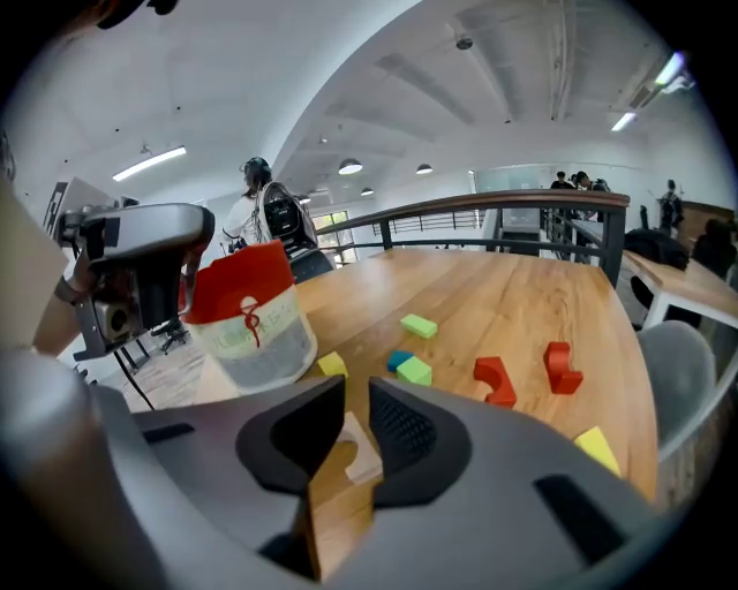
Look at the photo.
Point (506, 203) lies at roughly 55.7 cm from the camera.
Seen from the camera, point (284, 392) lies at a depth of 7.4 cm.
From the look of it, point (354, 339) is 31.5 cm from the camera.
